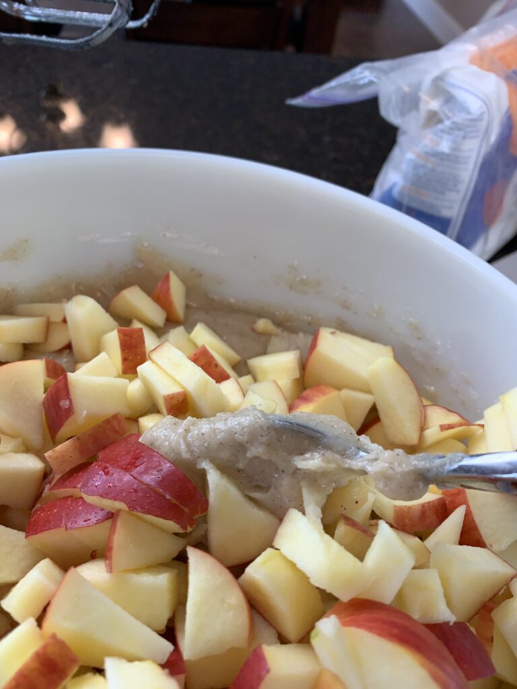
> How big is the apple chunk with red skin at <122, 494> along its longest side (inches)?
It's 1.5 inches long.
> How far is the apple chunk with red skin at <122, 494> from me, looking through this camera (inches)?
Approximately 10.3 inches.
